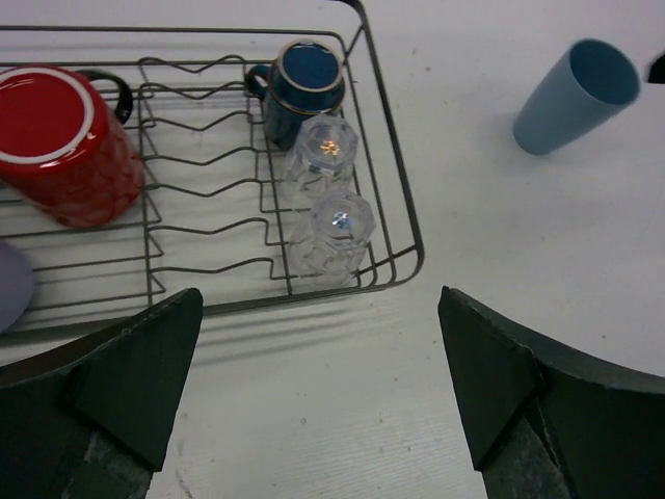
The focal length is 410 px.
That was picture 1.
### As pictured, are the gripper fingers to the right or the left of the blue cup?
left

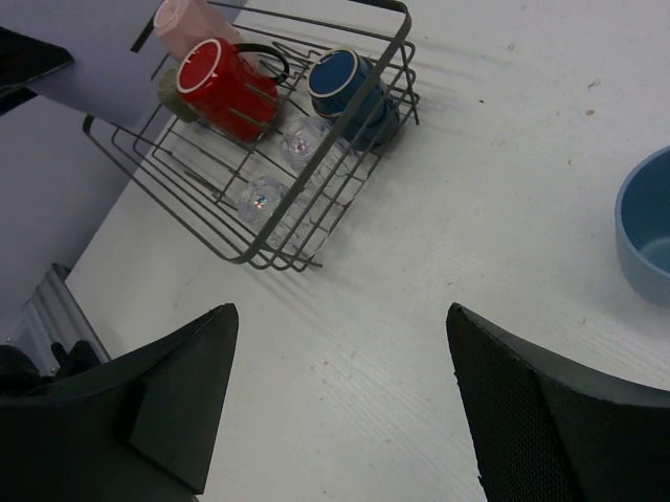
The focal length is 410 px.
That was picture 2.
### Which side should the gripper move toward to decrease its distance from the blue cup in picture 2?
right

